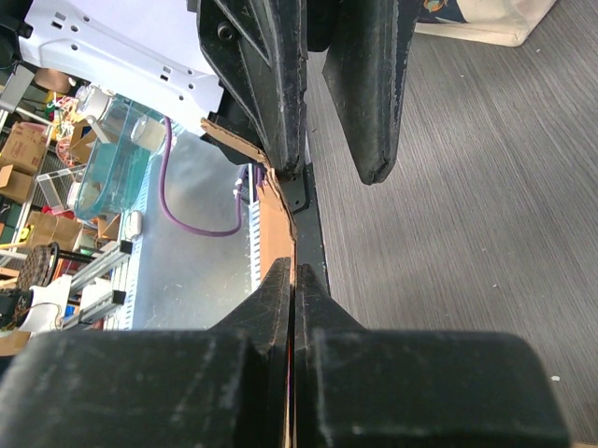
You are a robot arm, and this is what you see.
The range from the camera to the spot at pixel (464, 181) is 366 millimetres.
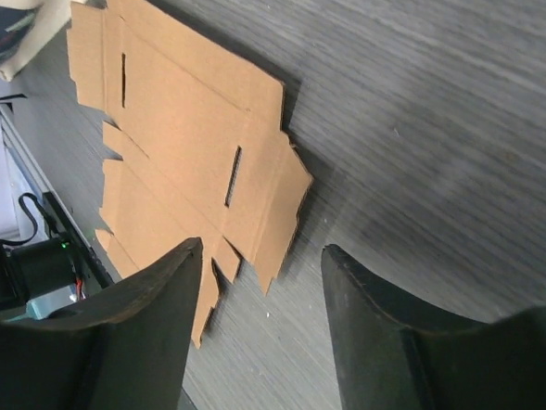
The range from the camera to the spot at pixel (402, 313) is 75 millimetres.
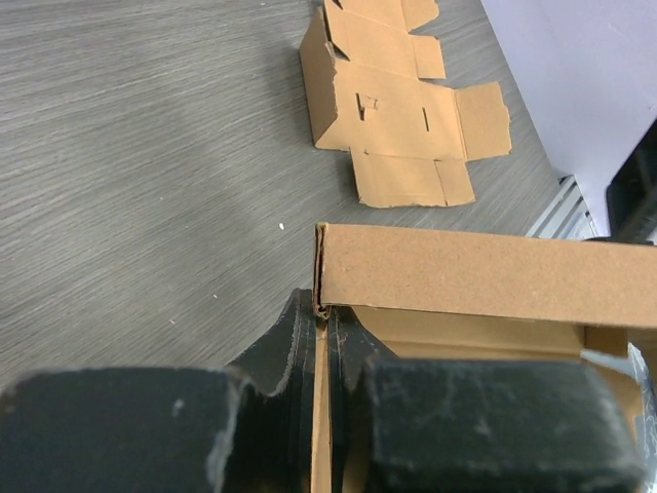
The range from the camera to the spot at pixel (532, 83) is 653 millimetres.
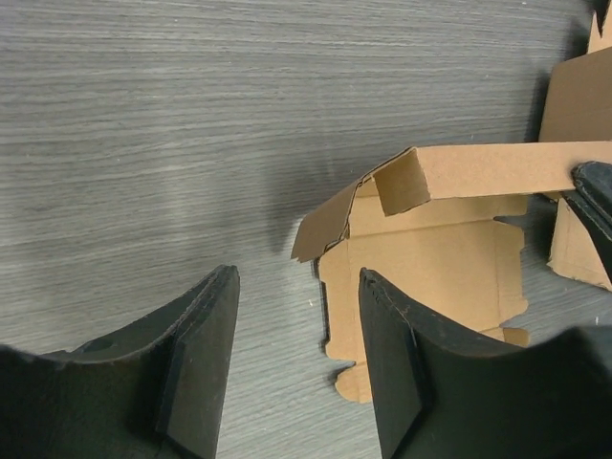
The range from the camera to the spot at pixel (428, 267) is 258 millimetres.
